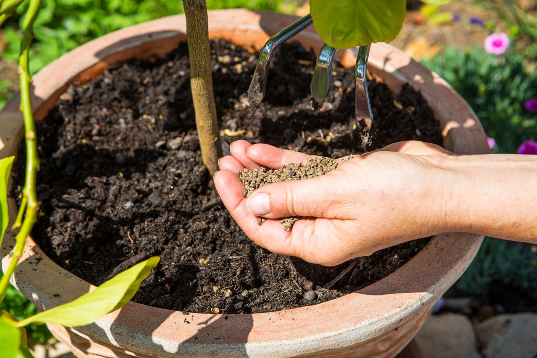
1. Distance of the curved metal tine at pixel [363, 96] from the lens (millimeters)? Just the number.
529
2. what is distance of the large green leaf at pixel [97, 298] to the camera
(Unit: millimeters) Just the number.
392
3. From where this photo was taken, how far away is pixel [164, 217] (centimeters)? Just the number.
56.3
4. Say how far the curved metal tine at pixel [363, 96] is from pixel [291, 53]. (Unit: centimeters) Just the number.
18.3
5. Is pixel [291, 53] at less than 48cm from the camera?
nope
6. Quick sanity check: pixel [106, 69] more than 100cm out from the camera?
nope
